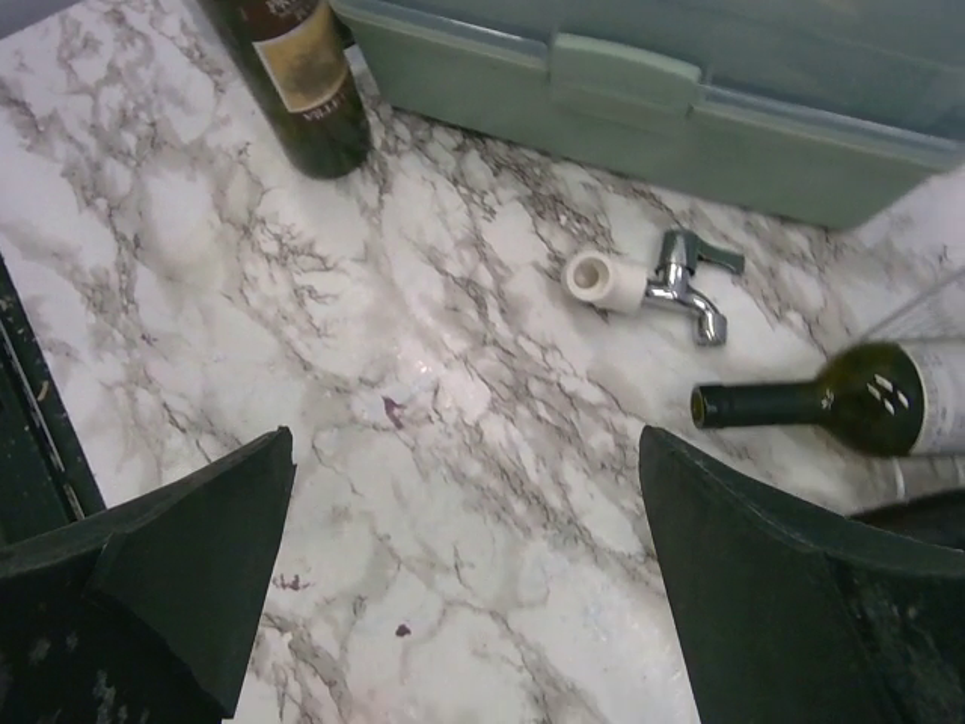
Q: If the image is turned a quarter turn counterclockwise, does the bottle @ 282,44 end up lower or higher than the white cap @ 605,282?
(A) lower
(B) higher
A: A
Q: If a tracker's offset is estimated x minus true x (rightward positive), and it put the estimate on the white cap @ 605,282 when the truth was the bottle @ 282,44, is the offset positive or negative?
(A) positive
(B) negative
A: A
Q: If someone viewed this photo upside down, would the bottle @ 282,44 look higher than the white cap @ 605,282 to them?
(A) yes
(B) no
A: B
